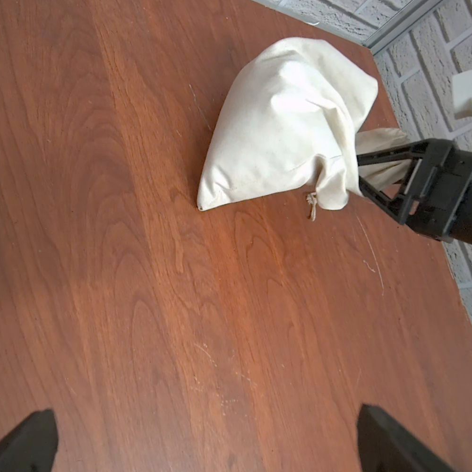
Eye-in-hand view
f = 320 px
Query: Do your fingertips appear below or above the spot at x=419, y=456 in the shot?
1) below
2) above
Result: 2) above
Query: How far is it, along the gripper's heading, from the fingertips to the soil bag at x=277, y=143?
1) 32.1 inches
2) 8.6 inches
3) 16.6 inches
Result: 2) 8.6 inches
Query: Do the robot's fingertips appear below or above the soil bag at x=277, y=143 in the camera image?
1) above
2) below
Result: 2) below
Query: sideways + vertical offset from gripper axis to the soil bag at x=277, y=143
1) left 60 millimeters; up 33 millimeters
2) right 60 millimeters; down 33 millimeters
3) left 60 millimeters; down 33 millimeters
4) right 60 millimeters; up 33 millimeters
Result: 4) right 60 millimeters; up 33 millimeters
